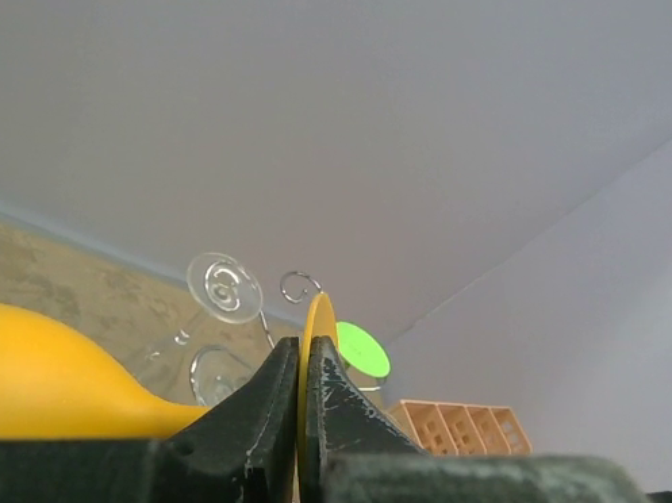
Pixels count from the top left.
The depth of the spot at (496, 438) is 31.9 in.
Out of the spot at (473, 179) and the spot at (418, 280), the one further from the camera is the spot at (418, 280).
From the spot at (418, 280) to the spot at (419, 154) it is 13.0 in.
As the crow flies, the spot at (496, 438) to the spot at (473, 179) is 16.9 in.
Relative to the camera, the spot at (373, 198) sits at a depth of 35.4 in.
The spot at (388, 189) lies at a distance from the spot at (373, 198) of about 1.1 in.
The range from the camera to the spot at (633, 304) is 35.1 in.
The depth of the spot at (419, 154) is 33.5 in.
